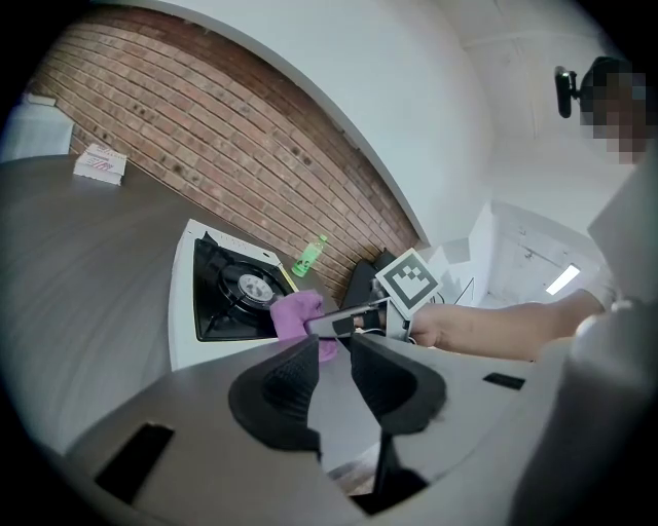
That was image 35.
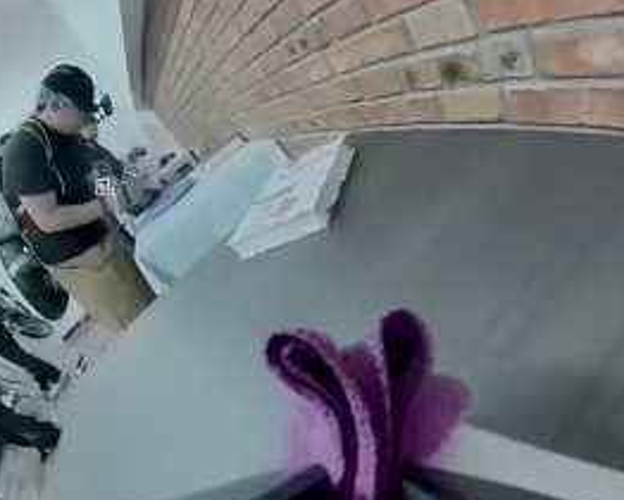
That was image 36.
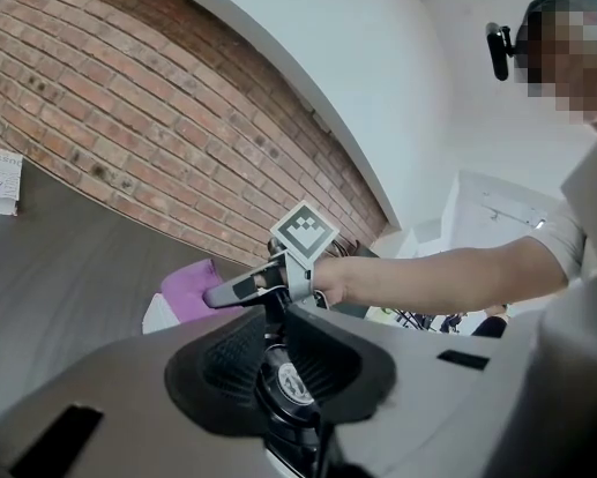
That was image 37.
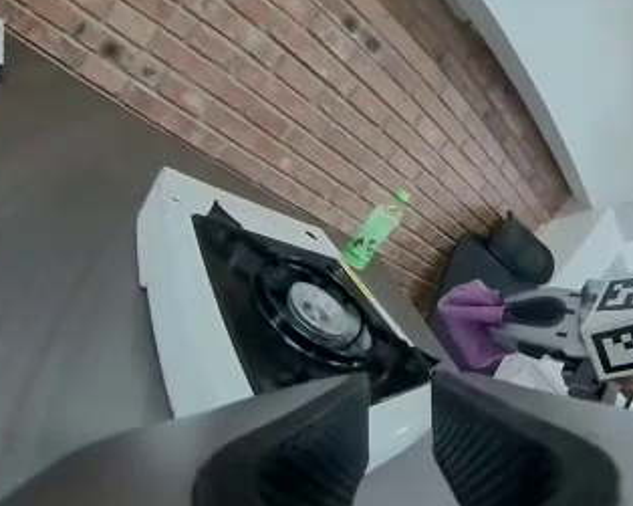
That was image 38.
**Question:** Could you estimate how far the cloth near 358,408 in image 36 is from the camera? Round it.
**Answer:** 9 centimeters

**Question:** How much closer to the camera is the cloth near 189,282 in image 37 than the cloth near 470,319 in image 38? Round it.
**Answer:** 11 centimeters

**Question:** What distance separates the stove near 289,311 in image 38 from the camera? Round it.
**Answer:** 26 centimeters

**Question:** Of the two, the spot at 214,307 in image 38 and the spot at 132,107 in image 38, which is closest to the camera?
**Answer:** the spot at 214,307 in image 38

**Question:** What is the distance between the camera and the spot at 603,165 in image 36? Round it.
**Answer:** 28 centimeters

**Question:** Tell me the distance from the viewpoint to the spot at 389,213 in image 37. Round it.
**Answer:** 110 centimeters

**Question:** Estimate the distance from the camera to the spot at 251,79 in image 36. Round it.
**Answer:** 106 centimeters

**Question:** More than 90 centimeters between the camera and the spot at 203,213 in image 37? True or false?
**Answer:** false

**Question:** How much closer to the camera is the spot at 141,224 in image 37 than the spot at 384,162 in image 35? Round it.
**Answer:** 25 centimeters

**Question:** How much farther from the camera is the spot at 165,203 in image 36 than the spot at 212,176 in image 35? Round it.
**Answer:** 103 centimeters

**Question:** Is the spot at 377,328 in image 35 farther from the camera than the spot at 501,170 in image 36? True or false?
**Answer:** false

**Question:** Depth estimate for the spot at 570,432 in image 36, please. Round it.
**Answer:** 15 centimeters

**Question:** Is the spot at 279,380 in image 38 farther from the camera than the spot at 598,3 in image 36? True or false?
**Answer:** false

